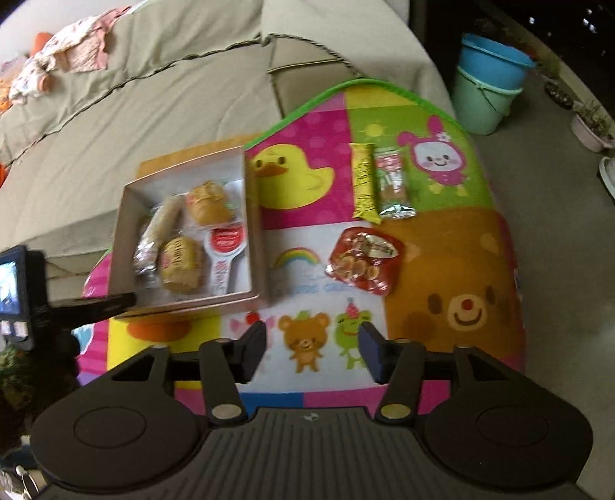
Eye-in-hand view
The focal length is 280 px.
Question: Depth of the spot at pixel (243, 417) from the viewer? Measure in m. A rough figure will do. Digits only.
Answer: 0.05

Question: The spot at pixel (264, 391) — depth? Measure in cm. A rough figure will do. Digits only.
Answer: 27

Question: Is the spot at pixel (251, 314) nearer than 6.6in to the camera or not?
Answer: No.

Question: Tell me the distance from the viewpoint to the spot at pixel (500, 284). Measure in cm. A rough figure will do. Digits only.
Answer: 28

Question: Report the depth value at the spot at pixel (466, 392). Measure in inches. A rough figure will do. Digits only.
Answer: 2

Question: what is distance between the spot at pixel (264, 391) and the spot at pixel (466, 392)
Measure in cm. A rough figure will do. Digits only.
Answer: 25

